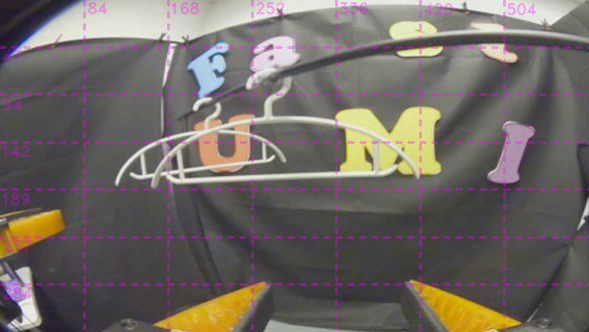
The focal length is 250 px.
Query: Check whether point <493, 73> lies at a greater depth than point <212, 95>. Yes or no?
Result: No
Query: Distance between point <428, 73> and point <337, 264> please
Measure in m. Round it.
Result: 0.93 m
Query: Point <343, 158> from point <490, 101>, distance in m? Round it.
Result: 0.57 m
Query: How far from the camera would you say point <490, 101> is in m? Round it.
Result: 0.58 m
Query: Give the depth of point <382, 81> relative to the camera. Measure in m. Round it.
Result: 0.73 m
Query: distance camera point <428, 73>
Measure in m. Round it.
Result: 0.66 m
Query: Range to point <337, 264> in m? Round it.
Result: 0.96 m
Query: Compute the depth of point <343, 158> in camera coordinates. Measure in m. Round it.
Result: 0.84 m
